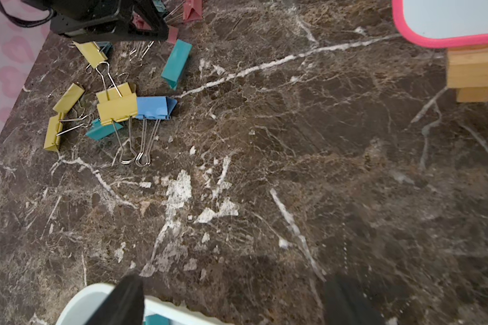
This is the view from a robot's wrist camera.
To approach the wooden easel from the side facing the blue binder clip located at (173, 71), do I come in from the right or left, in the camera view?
Left
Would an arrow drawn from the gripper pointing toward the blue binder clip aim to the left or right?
Left
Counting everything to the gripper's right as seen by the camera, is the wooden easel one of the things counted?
Yes
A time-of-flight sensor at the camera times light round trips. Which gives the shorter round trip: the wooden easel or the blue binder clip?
The wooden easel
